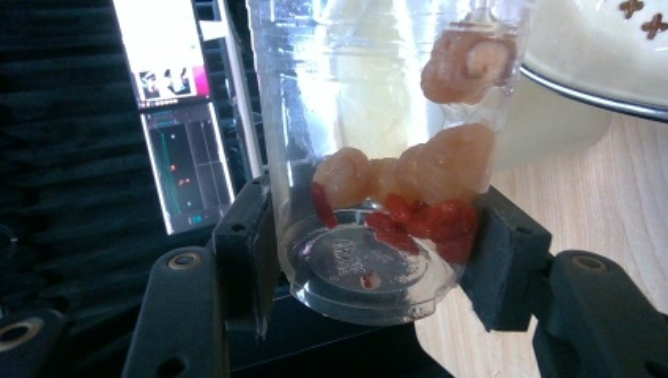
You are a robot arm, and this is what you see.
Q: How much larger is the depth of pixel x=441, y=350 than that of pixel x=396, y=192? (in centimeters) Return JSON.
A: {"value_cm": 43.7}
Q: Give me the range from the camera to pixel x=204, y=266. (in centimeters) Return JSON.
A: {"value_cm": 6.9}
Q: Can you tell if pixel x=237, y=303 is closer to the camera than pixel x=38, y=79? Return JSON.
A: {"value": true}
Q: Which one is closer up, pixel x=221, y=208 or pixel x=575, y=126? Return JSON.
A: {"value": "pixel x=575, y=126"}
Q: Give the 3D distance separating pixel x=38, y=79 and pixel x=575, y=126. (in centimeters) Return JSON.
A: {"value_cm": 225.2}
